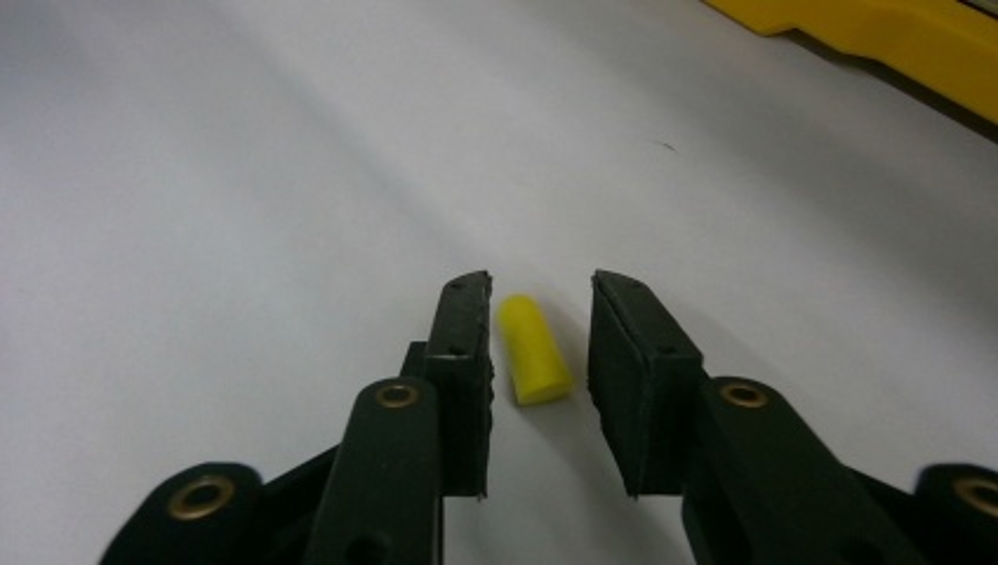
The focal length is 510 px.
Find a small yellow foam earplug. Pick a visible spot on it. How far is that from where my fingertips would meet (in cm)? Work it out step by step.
Where the fingertips would meet: at (538, 321), depth ≈ 11.2 cm
Small yellow foam earplug: at (533, 351), depth ≈ 10.7 cm
Forward = object depth - fingertip depth = 10.7 - 11.2 = -0.5 cm
Right of the fingertips ≈ -0.1 cm
Down from the fingertips ≈ 0.6 cm
Distance = √(forward² + right² + down²) = √((-0.5)² + (-0.1)² + 0.6²) = 0.8 cm
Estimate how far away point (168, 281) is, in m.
0.129
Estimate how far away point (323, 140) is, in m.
0.148
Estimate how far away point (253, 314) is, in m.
0.124
